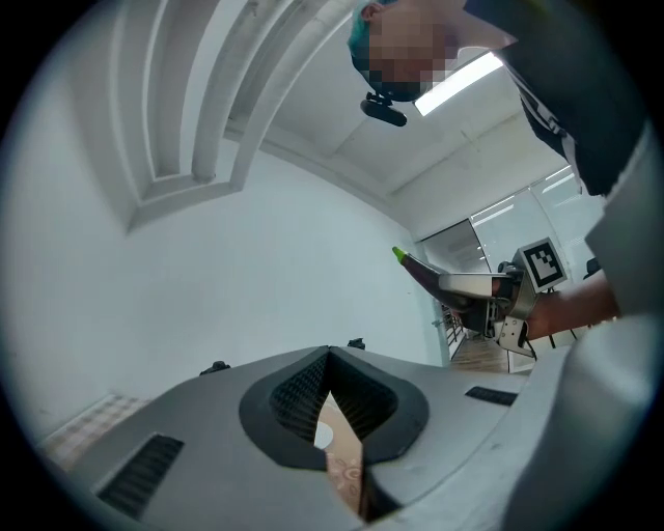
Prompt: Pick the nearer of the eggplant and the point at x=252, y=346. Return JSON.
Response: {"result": "eggplant"}

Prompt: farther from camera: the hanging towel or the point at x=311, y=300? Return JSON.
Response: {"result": null}

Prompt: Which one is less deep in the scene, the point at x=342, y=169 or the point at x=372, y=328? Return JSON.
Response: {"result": "point at x=372, y=328"}

